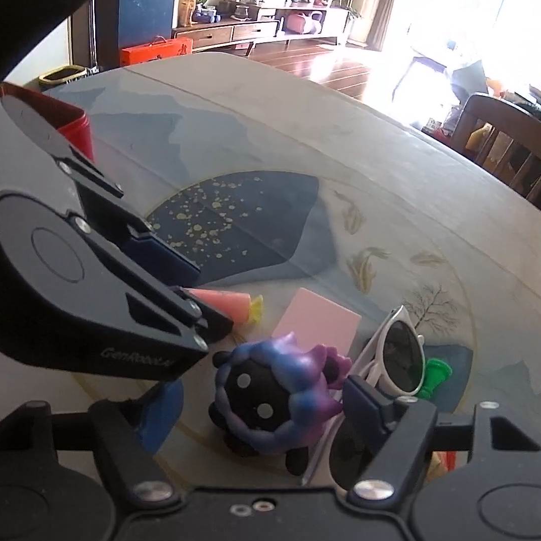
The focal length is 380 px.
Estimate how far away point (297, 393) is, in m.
0.142
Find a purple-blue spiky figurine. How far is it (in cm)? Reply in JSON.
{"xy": [273, 403], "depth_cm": 14.2}
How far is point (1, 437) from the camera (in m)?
0.067
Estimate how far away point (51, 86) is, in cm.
143.2
